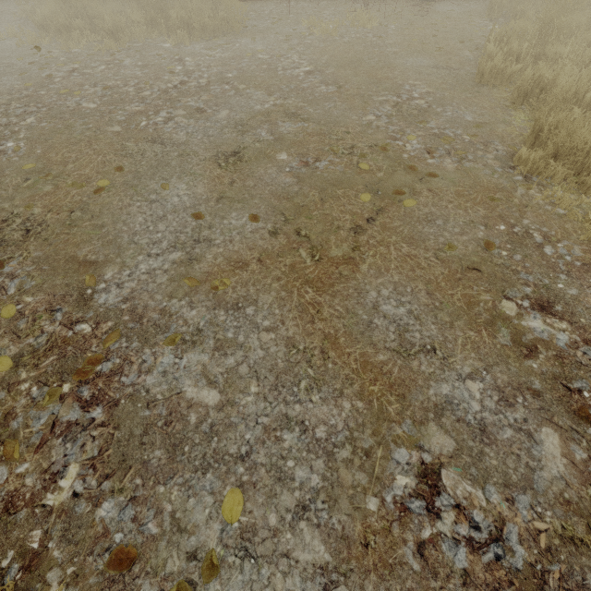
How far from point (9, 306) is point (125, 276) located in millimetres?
846

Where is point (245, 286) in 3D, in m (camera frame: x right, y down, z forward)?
(-0.41, -0.07, 2.41)

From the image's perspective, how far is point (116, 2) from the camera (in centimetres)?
710

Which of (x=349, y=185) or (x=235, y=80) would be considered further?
(x=235, y=80)

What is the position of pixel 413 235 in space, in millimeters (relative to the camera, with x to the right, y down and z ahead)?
(1093, -562, 2744)

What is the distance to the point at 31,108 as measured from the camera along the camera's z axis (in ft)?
14.5

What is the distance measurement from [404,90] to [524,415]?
492 cm

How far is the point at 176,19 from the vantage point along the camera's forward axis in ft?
20.5

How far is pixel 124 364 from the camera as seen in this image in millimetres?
2025

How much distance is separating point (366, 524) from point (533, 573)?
2.57 ft

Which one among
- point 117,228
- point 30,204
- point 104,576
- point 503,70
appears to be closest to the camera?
point 104,576

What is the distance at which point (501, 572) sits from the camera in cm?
140

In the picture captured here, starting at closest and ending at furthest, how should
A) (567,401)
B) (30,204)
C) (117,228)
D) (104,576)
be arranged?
(104,576)
(567,401)
(117,228)
(30,204)

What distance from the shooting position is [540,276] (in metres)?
2.44

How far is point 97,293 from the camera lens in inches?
93.8

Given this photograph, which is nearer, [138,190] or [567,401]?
[567,401]

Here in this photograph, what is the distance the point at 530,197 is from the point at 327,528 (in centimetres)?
353

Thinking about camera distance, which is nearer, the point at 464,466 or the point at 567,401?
the point at 464,466

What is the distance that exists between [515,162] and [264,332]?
351 centimetres

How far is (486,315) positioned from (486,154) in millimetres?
2415

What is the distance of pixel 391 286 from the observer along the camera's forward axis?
7.86 ft

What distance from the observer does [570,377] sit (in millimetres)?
1944

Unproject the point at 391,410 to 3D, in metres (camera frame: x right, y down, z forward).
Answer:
(0.59, 0.71, 1.83)
